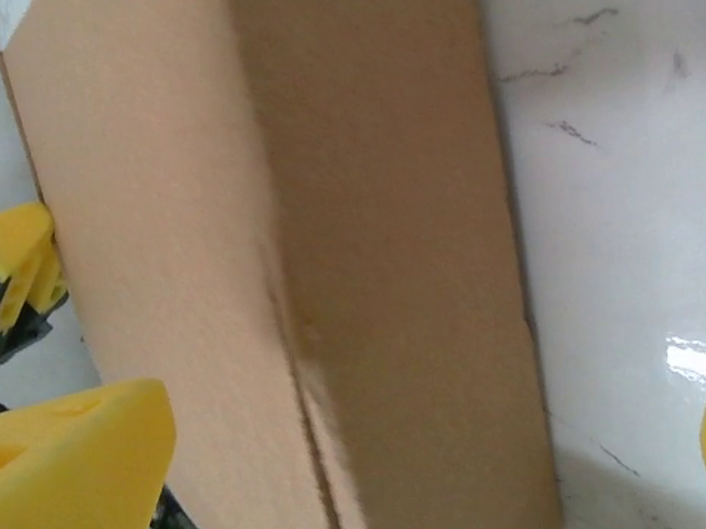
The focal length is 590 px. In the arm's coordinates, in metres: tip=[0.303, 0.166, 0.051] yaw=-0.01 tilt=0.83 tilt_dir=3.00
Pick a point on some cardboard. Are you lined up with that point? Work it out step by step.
Cardboard: pixel (245, 55)
Spot straight below the gripper: (585, 318)
Gap right in the picture ~ -0.029 m
Gap up in the picture ~ 0.055 m
Picture right, in the arm's axes = (cos(yaw), sin(yaw)) = (cos(-0.01), sin(-0.01)) = (1.000, -0.010)
Picture up, in the arm's axes = (-sin(yaw), cos(yaw)) = (0.010, 1.000)
Move = gap right * picture right + gap up * picture up = -0.029 * (1.000, -0.010) + 0.055 * (0.010, 1.000) = (-0.028, 0.055) m
Target = tip + move = (0.303, 0.166) + (-0.028, 0.055) = (0.275, 0.221) m
Length of the move = sqrt((-0.028)**2 + 0.055**2) = 0.062 m
Lined up (within 0.02 m)? 0.062 >= 0.02, so no
